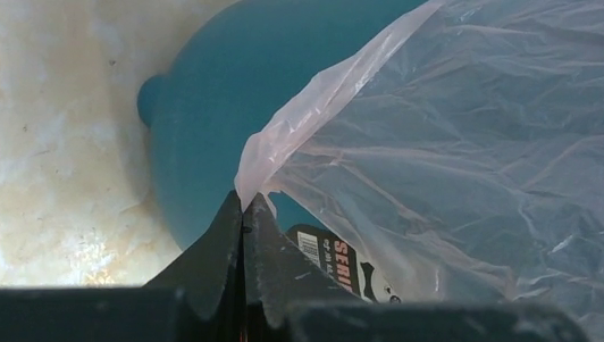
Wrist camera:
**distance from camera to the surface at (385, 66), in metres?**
0.171 metres

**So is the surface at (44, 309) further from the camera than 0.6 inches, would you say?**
Yes

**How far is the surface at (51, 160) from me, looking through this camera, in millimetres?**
260 millimetres

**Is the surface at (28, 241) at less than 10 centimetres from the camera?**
No

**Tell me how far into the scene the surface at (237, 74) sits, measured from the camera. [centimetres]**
23.3 centimetres

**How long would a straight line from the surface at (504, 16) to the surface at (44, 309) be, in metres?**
0.173 metres

